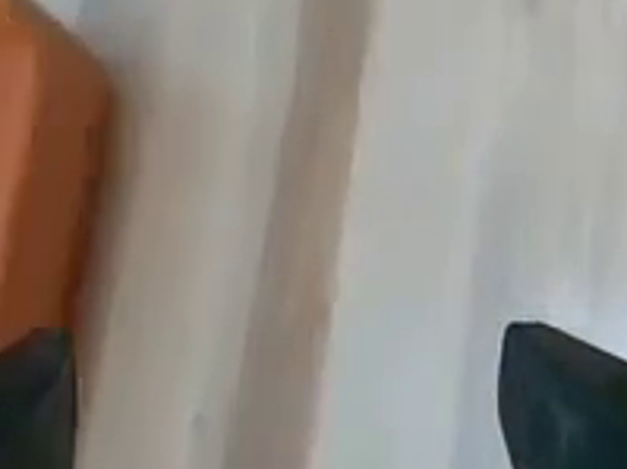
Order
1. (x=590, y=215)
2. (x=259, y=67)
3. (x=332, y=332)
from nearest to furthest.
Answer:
1. (x=590, y=215)
2. (x=332, y=332)
3. (x=259, y=67)

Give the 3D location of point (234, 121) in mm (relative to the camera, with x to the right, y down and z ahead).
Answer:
(-28, -39, 352)

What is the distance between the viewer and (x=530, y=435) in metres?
0.10

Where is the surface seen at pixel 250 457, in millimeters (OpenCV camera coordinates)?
(-20, 69, 317)

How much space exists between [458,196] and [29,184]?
0.14 meters

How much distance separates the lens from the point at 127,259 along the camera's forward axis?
35.9 cm

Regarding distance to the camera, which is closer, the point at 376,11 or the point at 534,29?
the point at 534,29

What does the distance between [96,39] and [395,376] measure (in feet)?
0.61

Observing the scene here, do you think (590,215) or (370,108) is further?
(370,108)

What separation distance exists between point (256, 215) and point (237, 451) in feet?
0.25

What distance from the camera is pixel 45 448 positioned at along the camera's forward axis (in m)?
0.09

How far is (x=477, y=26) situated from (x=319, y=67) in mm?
54

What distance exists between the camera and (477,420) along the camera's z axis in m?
0.29

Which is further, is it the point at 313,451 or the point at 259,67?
the point at 259,67

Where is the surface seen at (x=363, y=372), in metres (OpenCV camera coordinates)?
(0.014, 0.041, 0.306)

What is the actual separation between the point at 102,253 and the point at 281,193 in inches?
2.96

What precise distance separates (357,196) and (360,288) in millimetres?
29

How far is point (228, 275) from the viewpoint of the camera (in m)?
0.34

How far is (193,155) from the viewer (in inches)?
14.03

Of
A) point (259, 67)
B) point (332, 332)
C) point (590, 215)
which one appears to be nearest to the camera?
point (590, 215)

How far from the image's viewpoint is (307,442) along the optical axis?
1.013ft

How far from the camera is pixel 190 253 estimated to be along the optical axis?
1.137 feet

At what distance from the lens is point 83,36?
0.40m
